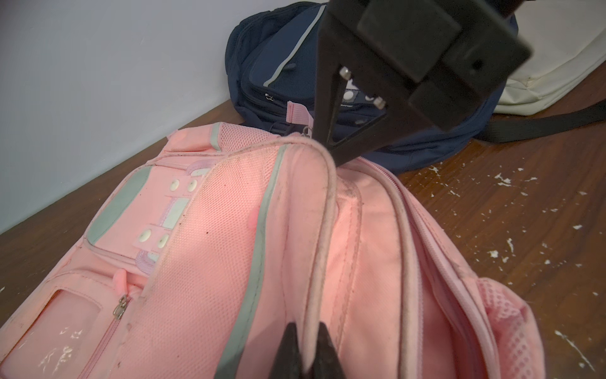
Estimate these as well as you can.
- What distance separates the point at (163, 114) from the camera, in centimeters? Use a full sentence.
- From the lens, the point at (163, 114) is about 44.1 centimeters away.
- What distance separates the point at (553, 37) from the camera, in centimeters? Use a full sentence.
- From the lens, the point at (553, 37) is about 28.3 centimeters away.
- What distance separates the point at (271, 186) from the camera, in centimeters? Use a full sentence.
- From the lens, the point at (271, 186) is about 16.4 centimeters away.
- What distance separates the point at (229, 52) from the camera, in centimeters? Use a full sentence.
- From the lens, the point at (229, 52) is about 38.9 centimeters away.
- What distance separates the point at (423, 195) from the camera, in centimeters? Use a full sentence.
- From the lens, the point at (423, 195) is about 24.5 centimeters away.
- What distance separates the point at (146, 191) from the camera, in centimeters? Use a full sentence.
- From the lens, the point at (146, 191) is about 24.5 centimeters away.
